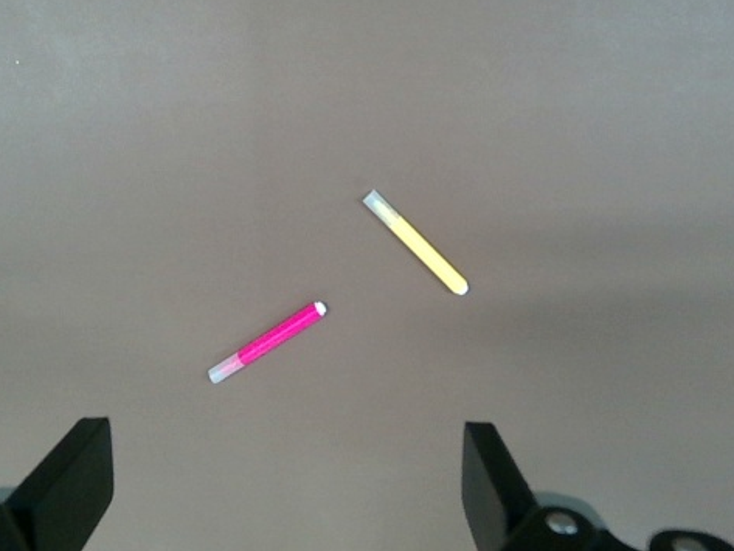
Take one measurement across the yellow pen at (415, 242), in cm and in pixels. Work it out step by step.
Real size ≈ 13.4 cm
Edge pixels: (368, 195), (465, 292)
Size in pixels = √((465 − 368)² + (292 − 195)²) = 137 px
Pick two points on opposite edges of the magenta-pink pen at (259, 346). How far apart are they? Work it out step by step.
Real size ≈ 13.9 cm
Edge pixels: (210, 378), (325, 305)
Size in pixels = √((325 − 210)² + (378 − 305)²) = 136 px
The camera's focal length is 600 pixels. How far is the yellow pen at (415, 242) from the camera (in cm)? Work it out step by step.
Depth = focal length × real size ÷ size in pixels = 600 × 13.4 ÷ 137 = 58.7 cm
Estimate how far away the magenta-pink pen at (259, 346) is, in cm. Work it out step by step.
Depth = focal length × real size ÷ size in pixels = 600 × 13.9 ÷ 136 = 61.3 cm
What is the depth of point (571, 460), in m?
0.62
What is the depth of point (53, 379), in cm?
60.3
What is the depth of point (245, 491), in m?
0.62
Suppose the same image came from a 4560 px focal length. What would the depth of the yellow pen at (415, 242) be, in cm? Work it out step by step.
Depth = focal length × real size ÷ size in pixels = 4560 × 13.4 ÷ 137 = 446.0 cm
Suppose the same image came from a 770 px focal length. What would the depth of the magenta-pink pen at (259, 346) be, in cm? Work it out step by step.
Depth = focal length × real size ÷ size in pixels = 770 × 13.9 ÷ 136 = 78.7 cm
